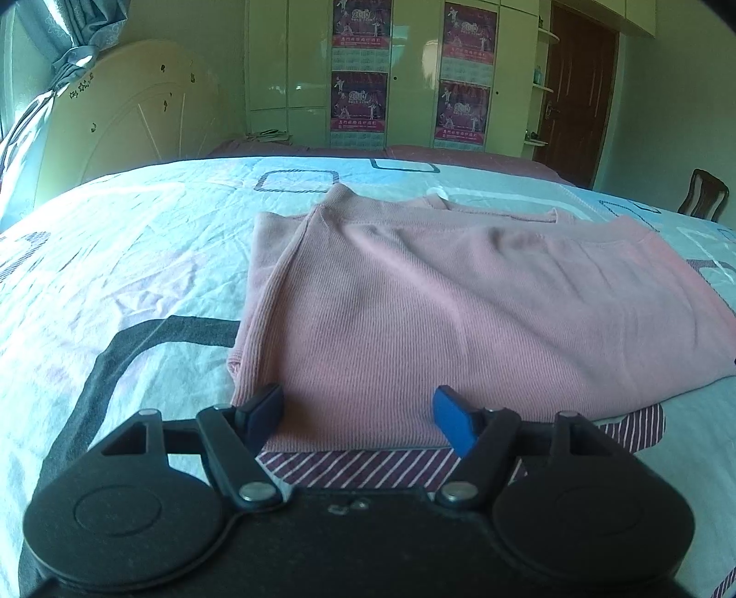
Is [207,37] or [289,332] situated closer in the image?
[289,332]

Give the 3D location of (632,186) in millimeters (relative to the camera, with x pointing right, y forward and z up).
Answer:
(2580, 2326, 1201)

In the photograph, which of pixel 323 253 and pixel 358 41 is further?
pixel 358 41

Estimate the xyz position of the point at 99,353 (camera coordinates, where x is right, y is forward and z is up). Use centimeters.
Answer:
(-16.0, 16.3, -2.5)

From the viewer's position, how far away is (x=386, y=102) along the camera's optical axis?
208.2 cm

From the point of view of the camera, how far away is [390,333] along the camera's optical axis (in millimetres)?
186

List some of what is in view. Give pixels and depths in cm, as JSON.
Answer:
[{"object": "bed", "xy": [115, 276], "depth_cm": 22.7}, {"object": "wardrobe", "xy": [285, 69], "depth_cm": 189.9}]

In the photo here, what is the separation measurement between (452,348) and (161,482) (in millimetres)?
152

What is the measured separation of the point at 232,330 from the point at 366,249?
118 millimetres

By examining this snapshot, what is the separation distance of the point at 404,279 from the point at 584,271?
170 millimetres

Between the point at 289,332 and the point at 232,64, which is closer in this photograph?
the point at 289,332

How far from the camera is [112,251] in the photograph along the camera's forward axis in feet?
0.847

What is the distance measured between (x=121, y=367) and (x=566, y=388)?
0.794 feet

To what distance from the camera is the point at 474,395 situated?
0.156m

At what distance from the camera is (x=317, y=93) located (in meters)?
2.025

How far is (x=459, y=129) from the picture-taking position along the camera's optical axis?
219.5cm

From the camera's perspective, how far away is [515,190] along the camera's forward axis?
18.14 inches

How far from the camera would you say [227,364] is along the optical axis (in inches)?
6.60
